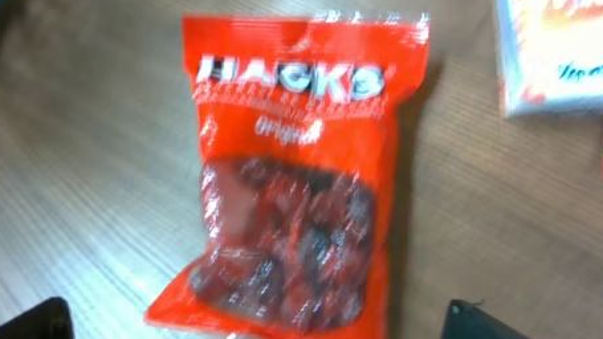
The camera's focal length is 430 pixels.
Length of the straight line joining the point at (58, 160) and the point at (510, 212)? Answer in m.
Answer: 0.271 meters
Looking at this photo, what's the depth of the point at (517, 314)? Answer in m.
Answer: 0.197 meters
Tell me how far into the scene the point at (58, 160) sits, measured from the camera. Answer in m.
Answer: 0.278 meters
